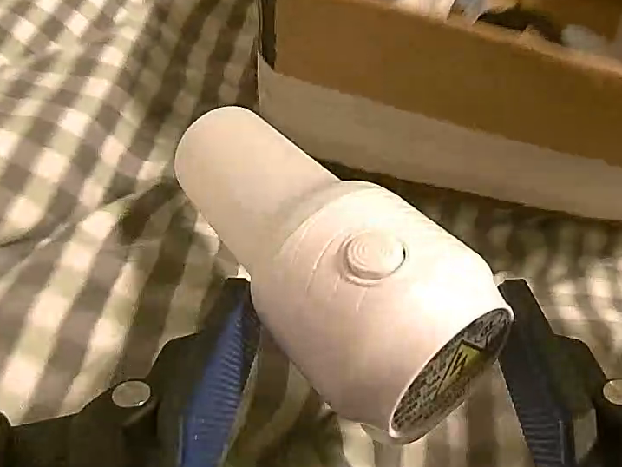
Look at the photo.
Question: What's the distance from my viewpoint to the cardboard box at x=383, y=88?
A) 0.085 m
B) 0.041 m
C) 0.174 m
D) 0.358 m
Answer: C) 0.174 m

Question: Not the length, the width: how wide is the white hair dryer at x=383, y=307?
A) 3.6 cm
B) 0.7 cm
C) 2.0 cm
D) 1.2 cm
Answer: A) 3.6 cm

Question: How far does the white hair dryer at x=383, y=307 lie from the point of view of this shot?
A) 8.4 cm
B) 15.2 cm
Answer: A) 8.4 cm

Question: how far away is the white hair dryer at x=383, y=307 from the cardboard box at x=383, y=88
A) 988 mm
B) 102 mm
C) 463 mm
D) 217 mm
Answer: B) 102 mm

